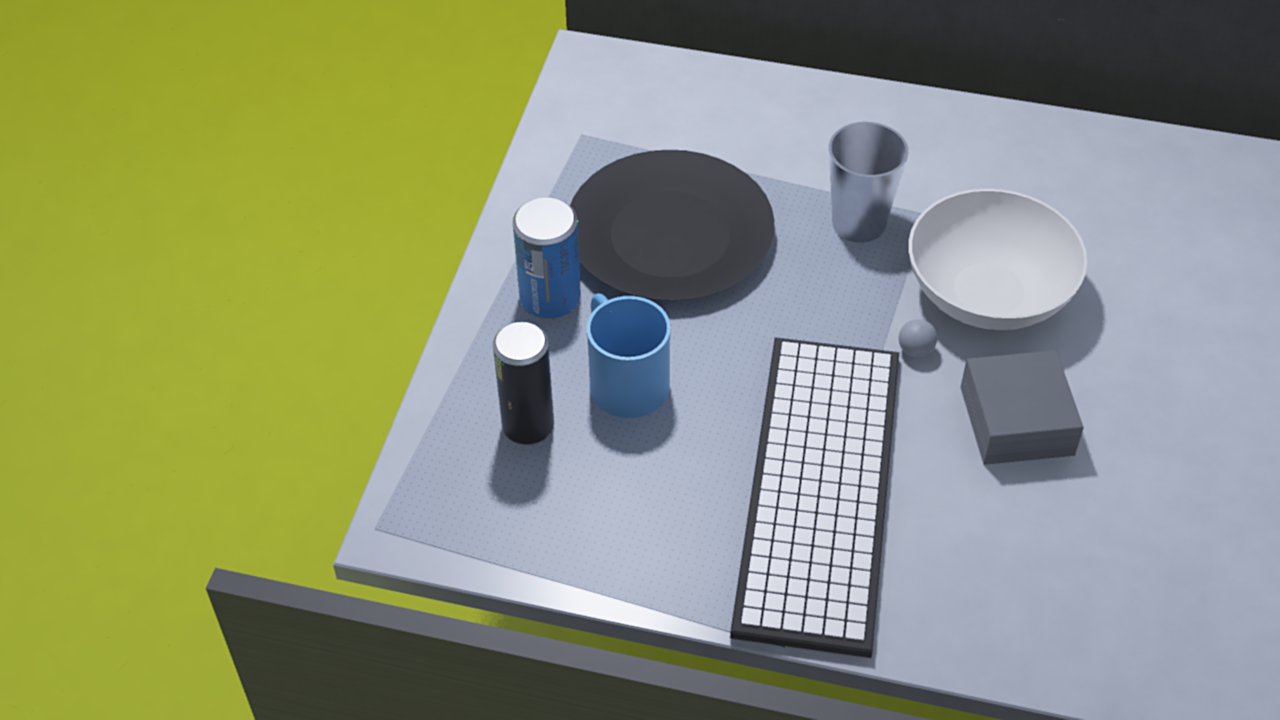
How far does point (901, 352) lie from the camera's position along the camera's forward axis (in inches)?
71.09

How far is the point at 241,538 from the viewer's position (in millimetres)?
2601

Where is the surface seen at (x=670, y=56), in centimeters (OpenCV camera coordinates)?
(3.7, -36.9, 210.6)

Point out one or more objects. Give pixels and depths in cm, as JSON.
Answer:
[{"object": "plate", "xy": [672, 224], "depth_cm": 191.8}, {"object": "keyboard", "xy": [818, 499], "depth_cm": 167.0}]

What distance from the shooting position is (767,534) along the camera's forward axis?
64.60 inches

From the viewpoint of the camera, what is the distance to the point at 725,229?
1.913 metres

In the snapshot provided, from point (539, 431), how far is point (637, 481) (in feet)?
0.359

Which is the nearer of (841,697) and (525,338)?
(525,338)

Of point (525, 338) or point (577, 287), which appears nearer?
point (525, 338)

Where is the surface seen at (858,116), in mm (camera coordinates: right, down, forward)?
(257, -286, 2035)

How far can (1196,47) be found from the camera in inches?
79.24

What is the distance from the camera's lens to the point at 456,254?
2.968 meters

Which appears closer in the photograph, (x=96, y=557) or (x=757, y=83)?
(x=757, y=83)

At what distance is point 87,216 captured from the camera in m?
3.032

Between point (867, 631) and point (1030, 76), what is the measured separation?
83.5 centimetres

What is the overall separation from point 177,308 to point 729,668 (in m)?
1.130

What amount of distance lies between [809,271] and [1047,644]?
0.499m

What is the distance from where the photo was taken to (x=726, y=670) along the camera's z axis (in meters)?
2.453
